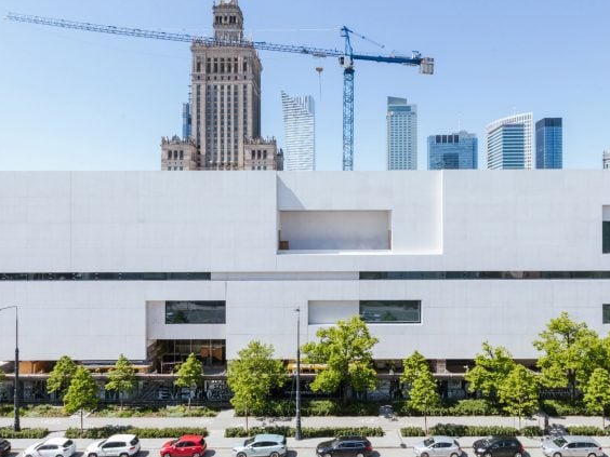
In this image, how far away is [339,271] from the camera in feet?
118

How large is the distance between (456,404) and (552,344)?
8564 millimetres

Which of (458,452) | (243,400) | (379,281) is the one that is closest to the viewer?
(458,452)

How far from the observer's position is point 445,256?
3510cm

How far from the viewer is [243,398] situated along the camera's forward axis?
1192 inches

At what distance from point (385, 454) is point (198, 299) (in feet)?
63.8

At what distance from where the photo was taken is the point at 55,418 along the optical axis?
3466 cm

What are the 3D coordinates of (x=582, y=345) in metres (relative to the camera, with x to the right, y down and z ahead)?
(19.92, 8.42, 28.75)

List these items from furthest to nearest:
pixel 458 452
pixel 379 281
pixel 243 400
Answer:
pixel 379 281, pixel 243 400, pixel 458 452

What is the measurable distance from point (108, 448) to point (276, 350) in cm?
1339

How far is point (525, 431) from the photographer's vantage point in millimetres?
27456

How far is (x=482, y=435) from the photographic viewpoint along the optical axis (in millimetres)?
27929

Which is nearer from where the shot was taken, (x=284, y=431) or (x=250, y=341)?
(x=284, y=431)

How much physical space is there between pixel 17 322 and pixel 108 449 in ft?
49.9

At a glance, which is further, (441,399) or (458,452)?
(441,399)

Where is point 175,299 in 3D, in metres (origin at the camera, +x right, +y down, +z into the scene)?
(-10.60, 6.02, 37.63)

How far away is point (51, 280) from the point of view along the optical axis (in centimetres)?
3853

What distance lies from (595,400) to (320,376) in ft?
61.9

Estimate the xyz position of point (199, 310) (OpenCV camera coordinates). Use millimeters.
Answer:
(-8707, 7002, 37794)

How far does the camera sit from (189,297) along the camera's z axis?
37452 mm

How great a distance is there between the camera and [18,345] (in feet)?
127

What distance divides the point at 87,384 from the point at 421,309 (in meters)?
25.5
